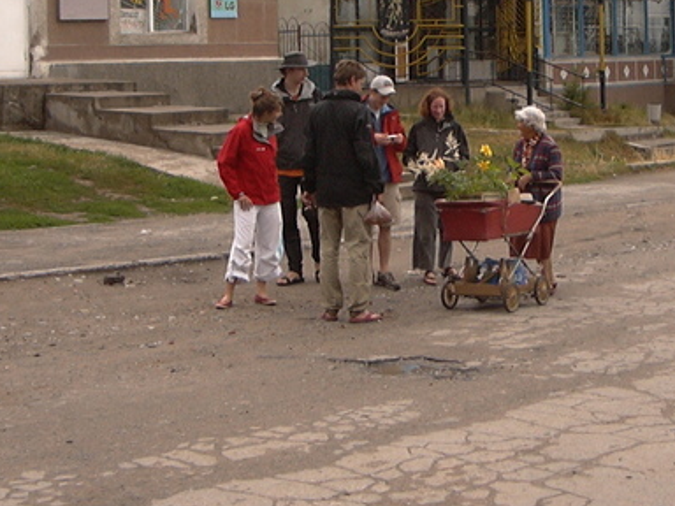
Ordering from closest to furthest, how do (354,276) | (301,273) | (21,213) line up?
(354,276) → (301,273) → (21,213)

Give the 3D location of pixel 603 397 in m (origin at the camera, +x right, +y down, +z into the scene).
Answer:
(1.50, 0.82, 7.75)

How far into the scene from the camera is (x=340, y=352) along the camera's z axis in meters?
9.14

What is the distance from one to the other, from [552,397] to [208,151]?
12547mm

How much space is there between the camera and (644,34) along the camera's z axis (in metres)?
36.5

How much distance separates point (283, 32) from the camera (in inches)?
1203

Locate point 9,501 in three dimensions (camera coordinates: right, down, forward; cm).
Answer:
(-141, 106, 610)

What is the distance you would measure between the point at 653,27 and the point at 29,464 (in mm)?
32669

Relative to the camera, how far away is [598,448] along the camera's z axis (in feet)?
22.1

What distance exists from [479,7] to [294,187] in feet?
67.8

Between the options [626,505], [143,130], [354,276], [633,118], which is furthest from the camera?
[633,118]

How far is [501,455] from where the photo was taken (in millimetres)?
6650

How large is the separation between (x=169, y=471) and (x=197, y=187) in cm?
1135

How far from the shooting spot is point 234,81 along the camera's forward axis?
78.6ft

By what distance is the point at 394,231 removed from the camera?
15951 millimetres

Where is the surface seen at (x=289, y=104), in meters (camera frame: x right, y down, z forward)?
(-0.42, -1.28, 11.79)

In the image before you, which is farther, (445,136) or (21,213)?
(21,213)

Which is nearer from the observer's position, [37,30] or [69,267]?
[69,267]

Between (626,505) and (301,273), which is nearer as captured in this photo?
(626,505)

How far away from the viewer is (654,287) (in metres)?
11.6

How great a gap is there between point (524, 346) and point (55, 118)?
514 inches

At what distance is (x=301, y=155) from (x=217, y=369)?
351cm

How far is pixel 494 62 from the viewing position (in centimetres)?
3185
